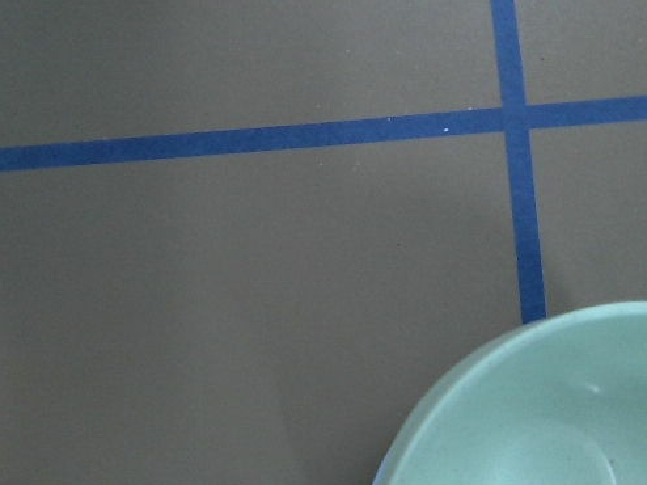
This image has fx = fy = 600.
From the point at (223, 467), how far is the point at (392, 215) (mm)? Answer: 125 millimeters.
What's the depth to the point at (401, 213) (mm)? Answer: 250 millimeters.
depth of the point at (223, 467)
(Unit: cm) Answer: 24.9 centimeters.
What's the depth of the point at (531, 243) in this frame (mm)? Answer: 248 millimeters.
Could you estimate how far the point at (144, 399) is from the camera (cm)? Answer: 25.1 centimeters.
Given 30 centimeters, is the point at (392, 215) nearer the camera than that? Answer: Yep.
